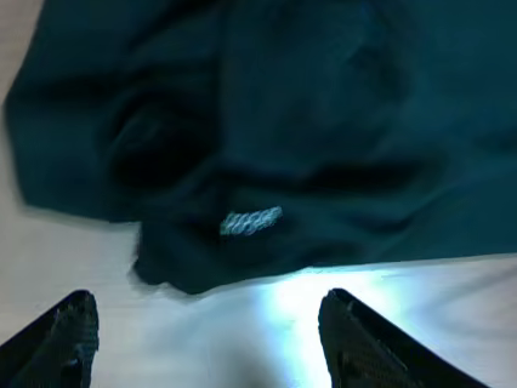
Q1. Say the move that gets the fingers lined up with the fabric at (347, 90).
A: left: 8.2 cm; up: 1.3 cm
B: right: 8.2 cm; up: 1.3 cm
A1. B

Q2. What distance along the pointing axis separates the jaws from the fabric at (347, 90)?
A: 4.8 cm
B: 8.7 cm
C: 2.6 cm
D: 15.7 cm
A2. D

